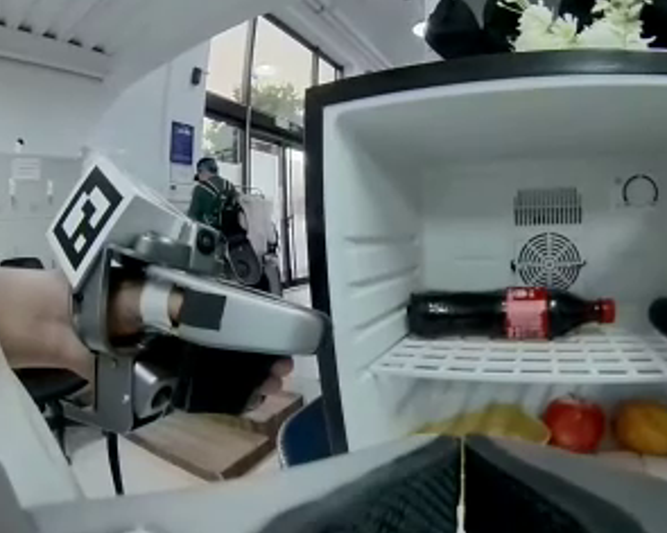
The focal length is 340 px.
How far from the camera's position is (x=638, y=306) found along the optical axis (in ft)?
1.00

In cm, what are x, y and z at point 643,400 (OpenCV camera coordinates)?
(37.3, 18.0, 29.4)

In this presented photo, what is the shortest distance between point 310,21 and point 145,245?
18.839ft

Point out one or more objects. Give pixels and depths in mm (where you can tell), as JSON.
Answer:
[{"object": "red label", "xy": [518, 312], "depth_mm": 324}, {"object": "white wire shelf", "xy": [552, 357]}, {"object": "red round fruit", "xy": [577, 423], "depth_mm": 316}]

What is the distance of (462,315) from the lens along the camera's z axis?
36.3 centimetres

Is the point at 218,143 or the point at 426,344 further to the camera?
the point at 218,143

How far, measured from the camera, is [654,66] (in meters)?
0.15

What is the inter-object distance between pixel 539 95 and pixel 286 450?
2.009 ft

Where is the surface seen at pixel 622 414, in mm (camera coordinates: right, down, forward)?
(344, 196, 303)

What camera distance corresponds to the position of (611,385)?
325 millimetres

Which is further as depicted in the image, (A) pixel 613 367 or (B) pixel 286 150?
(B) pixel 286 150

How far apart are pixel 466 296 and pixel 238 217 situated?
3.45 meters

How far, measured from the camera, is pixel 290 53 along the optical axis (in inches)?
194.42

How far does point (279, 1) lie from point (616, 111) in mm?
2397

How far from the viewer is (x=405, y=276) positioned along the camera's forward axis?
418 mm

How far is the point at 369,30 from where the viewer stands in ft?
16.33

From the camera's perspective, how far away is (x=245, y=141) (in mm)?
4471

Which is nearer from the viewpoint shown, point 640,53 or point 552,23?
point 640,53
